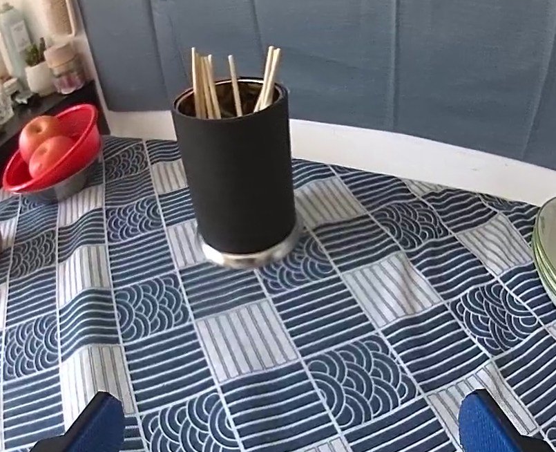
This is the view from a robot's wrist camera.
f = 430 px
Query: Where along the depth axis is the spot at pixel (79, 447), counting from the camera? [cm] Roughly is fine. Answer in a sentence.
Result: The camera is 8 cm from the spot at pixel (79, 447).
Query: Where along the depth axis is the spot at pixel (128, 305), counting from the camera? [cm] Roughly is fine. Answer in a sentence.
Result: The camera is 41 cm from the spot at pixel (128, 305).
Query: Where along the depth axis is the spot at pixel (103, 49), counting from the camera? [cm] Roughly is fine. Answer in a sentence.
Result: The camera is 73 cm from the spot at pixel (103, 49).
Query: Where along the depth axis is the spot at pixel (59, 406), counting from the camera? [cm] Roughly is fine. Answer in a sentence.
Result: The camera is 32 cm from the spot at pixel (59, 406).
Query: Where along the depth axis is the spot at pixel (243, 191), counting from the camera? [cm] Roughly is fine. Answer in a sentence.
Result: The camera is 39 cm from the spot at pixel (243, 191).
